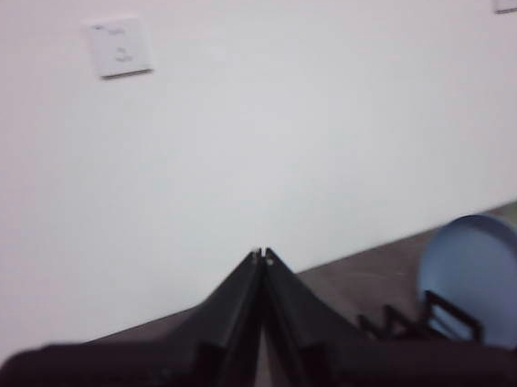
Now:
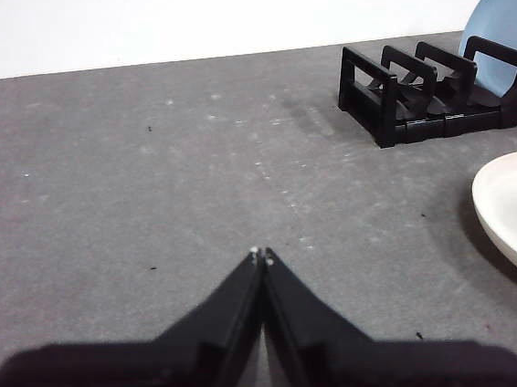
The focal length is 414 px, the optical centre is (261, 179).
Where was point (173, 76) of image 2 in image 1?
hidden
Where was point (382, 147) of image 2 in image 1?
out of view
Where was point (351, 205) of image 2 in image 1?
out of view
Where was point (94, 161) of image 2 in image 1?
out of view
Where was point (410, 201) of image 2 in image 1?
out of view
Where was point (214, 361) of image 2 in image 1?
on the gripper
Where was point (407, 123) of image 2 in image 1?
out of view
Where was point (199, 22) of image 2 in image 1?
[192, 277]
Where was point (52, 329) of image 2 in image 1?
out of view
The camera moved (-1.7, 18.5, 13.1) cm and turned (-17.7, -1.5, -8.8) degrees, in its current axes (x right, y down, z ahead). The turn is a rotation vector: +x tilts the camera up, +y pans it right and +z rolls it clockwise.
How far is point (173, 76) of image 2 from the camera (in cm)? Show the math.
In image 1: hidden, so can't triangulate
Estimated depth ≈ 66.2 cm
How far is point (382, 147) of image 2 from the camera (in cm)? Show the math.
In image 1: out of view, so can't triangulate
Estimated depth ≈ 44.7 cm
